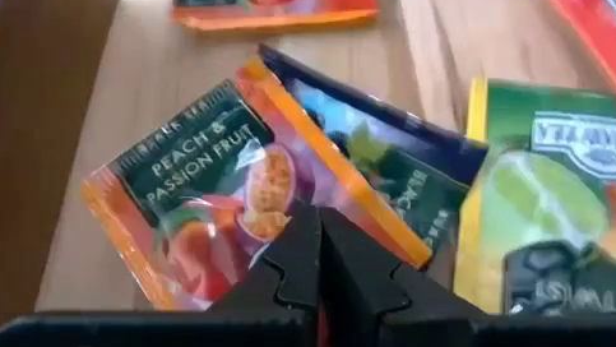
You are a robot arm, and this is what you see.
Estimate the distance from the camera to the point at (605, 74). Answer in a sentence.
Seen from the camera, the point at (605, 74) lies at a depth of 125 mm.

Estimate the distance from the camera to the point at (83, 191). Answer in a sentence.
Seen from the camera, the point at (83, 191) lies at a depth of 123 mm.

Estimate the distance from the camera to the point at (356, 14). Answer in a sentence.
Seen from the camera, the point at (356, 14) lies at a depth of 142 mm.

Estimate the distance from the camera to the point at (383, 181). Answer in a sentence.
Seen from the camera, the point at (383, 181) lies at a depth of 115 mm.

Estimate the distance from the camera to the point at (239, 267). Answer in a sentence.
Seen from the camera, the point at (239, 267) lies at a depth of 109 mm.

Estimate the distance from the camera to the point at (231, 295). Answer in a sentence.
Seen from the camera, the point at (231, 295) lies at a depth of 62 mm.

